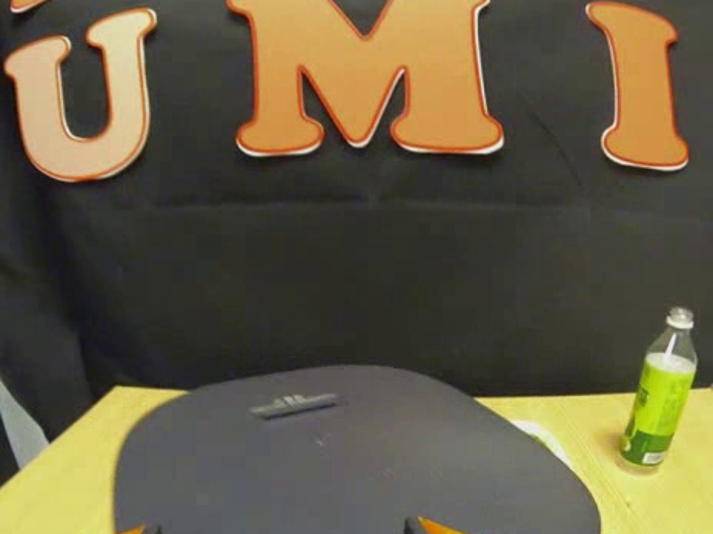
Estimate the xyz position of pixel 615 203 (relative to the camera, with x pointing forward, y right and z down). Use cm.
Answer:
(64.3, 38.0, -11.4)

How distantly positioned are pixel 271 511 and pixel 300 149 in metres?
0.57

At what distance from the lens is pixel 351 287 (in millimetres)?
706

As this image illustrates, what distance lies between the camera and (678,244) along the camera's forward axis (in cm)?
64.5

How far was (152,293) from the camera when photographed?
0.75 meters

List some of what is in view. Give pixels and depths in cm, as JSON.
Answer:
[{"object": "green bottle", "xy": [659, 390], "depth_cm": 43.5}, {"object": "rice cooker", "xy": [348, 505], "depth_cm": 19.1}]

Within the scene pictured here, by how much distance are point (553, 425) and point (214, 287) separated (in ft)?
1.79

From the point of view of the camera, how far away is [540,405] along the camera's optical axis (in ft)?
2.12

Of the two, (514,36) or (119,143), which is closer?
(514,36)

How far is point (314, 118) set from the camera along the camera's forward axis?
2.128ft

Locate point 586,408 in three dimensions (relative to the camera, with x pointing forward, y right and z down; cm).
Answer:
(62.8, 34.1, 21.7)

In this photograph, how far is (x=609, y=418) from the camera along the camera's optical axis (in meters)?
0.59

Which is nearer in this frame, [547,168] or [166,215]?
[547,168]

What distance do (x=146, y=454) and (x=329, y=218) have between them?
506mm

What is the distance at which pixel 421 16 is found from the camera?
598 millimetres

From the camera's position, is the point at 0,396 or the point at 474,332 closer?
the point at 474,332

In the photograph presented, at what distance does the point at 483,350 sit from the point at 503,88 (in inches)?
16.88

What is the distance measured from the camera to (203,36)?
0.63 meters
